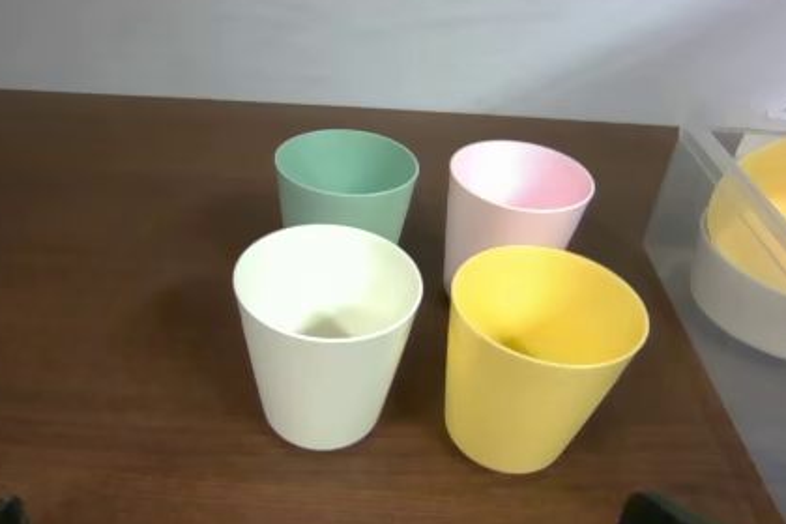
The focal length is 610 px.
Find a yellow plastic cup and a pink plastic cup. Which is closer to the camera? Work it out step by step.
Yellow plastic cup: pixel (549, 317), depth ≈ 28.7 cm
Pink plastic cup: pixel (521, 189), depth ≈ 36.1 cm
Compare the depths: 28.7 < 36.1
Closer: yellow plastic cup
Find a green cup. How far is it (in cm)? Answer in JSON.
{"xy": [345, 169], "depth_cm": 36.6}
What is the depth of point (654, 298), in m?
0.387
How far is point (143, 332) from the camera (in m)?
0.347
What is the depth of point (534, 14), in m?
0.538
